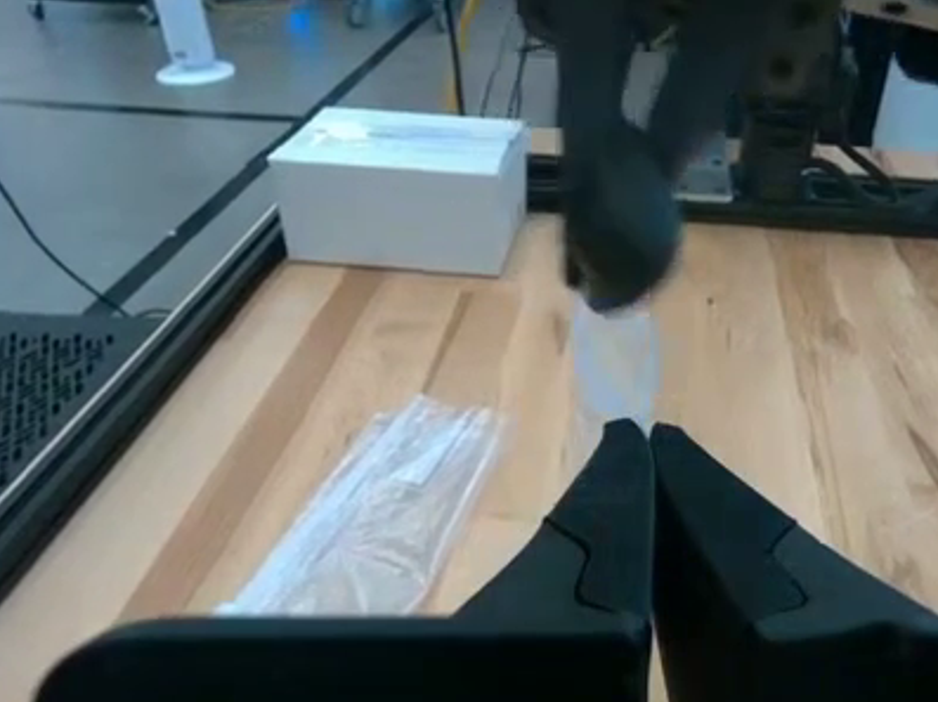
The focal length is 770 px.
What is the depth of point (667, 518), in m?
0.083
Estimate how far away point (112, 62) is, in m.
3.311
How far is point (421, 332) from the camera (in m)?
0.491
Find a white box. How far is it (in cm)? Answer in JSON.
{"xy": [398, 183], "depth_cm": 51.1}
